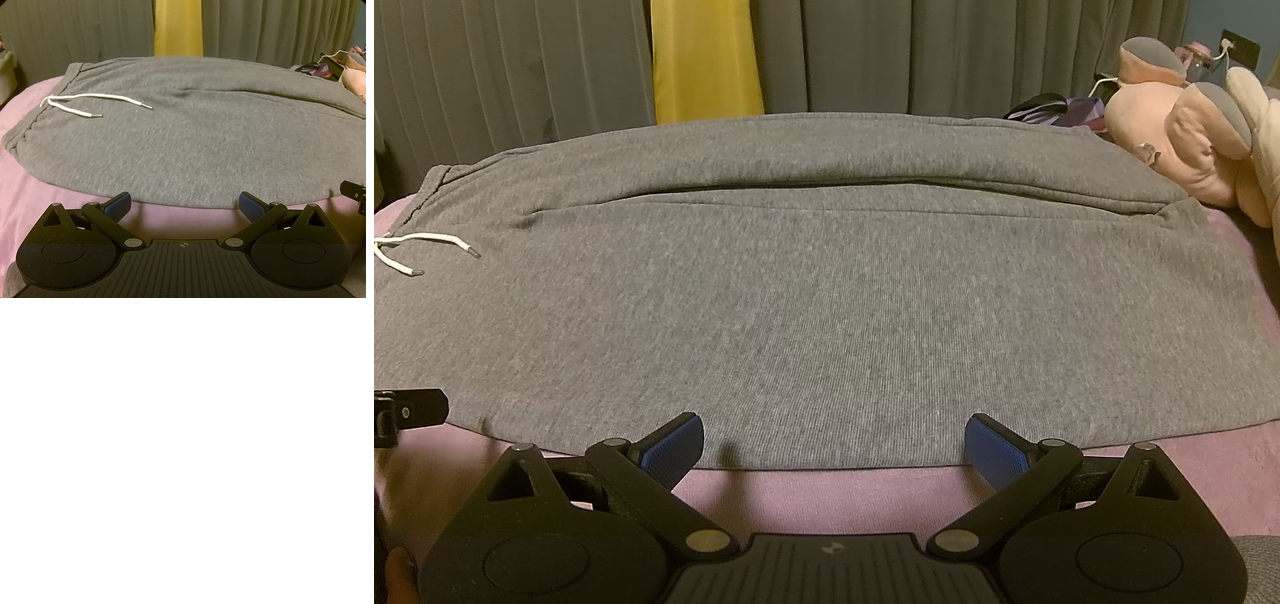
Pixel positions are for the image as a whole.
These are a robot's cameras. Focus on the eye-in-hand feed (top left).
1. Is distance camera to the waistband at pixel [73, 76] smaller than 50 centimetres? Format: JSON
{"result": true}
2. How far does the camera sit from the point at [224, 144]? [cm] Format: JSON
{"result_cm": 22.0}
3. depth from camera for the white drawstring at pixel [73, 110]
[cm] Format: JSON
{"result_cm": 25.8}
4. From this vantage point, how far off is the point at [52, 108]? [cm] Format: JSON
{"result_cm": 26.1}
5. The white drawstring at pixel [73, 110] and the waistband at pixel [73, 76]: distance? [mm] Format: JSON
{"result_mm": 175}
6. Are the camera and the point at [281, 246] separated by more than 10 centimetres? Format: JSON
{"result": false}
